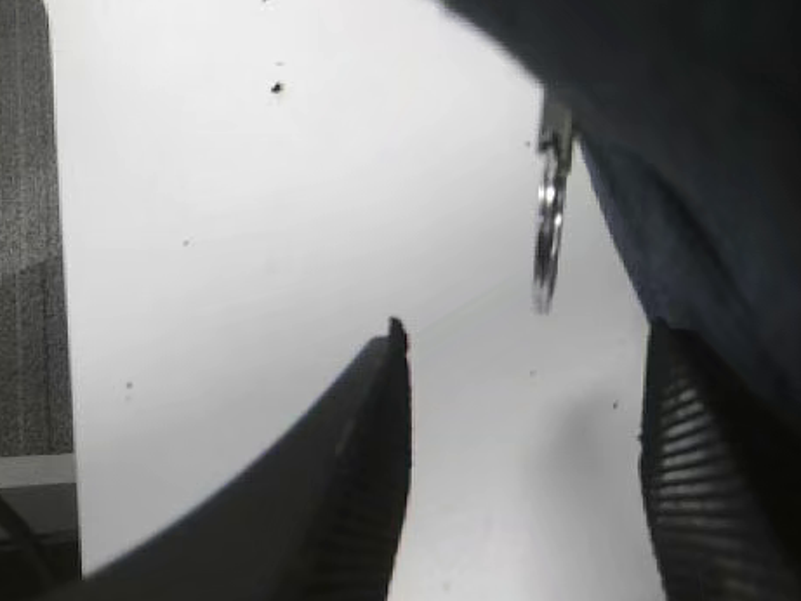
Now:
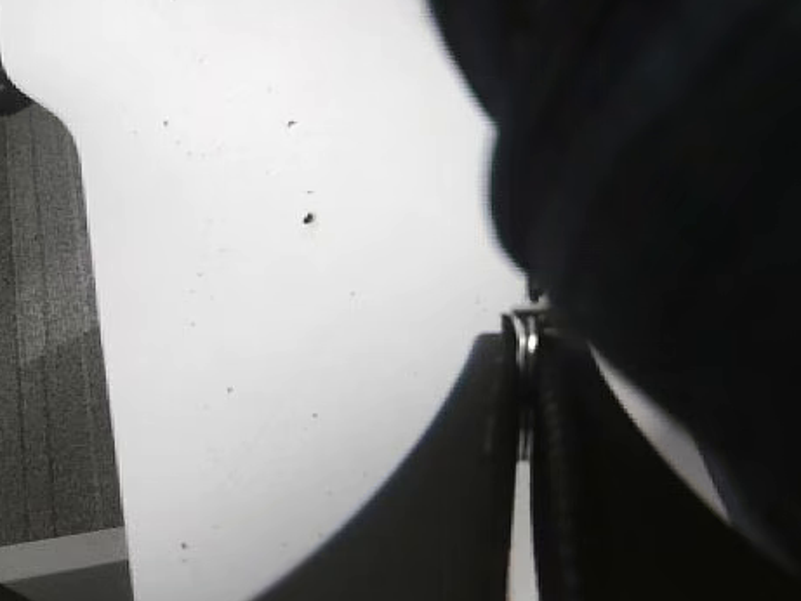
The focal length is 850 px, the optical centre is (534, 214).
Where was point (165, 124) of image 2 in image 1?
out of view
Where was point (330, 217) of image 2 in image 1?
[299, 89]
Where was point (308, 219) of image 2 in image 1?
[276, 89]
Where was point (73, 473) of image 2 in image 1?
[4, 408]
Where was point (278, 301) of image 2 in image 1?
[240, 164]
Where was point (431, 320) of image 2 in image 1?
[392, 187]
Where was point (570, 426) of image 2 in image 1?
on the gripper
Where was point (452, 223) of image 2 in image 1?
[420, 99]
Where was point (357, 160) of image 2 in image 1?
[329, 37]
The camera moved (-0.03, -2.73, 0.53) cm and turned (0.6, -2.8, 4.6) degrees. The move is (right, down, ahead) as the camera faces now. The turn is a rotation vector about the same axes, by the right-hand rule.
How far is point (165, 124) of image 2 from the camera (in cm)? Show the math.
Same point in image 1: out of view, so can't triangulate
Depth by eye ≈ 25.8 cm
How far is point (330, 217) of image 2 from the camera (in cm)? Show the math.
Same point in image 1: (299, 89)
Lens distortion: small
With the camera's turn undone = (299, 89) rotated by (-0.6, 2.8, -4.6) degrees = (335, 117)
Parallax in y = 117 - 217 = -100 px
Pixels from centre = 117 - 214 = -97 px
Depth = (focal length × move down - pixels from centre × move ahead) / parallax = (850 × (-2.73) - (-97) × 0.53) / (-100) = (-2320.5 - (-51.41)) / (-100) = -2269.09 / (-100) = 22.7 cm
